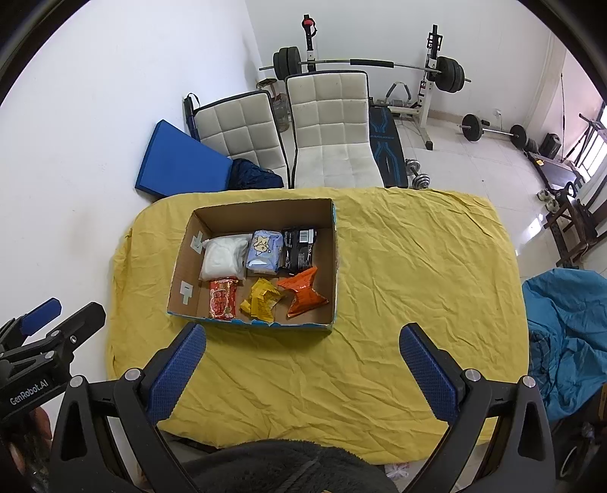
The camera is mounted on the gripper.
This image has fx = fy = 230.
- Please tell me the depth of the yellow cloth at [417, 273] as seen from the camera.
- 0.485 metres
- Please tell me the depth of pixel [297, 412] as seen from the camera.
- 0.390 metres
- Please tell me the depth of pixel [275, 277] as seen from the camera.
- 0.524 metres
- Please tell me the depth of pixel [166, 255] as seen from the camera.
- 0.581 metres
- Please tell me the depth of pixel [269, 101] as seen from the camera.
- 0.840 metres
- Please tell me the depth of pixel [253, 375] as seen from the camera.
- 0.434 metres
